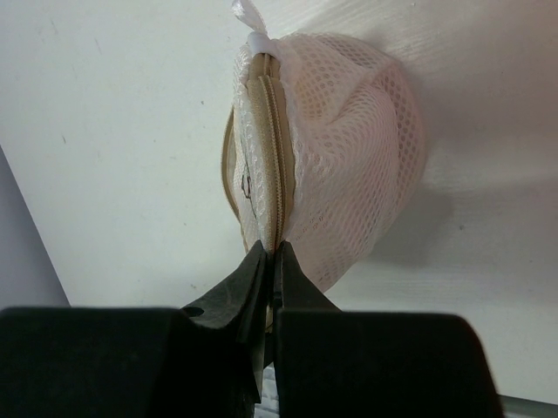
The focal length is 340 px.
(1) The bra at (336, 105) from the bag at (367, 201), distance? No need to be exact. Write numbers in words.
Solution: five centimetres
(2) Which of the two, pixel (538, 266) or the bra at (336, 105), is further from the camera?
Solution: pixel (538, 266)
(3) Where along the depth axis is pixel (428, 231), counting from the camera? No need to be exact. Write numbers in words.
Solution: twenty-five centimetres
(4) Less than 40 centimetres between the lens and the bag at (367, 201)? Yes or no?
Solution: yes
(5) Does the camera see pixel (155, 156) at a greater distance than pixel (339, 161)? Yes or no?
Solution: yes
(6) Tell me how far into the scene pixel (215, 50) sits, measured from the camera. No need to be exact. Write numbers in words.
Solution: thirty centimetres
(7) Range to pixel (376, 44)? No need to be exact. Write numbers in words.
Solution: twenty-three centimetres
